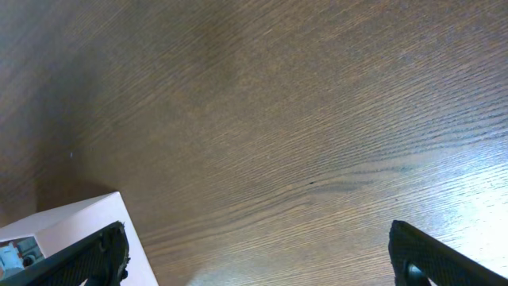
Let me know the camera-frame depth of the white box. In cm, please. 26.3 cm
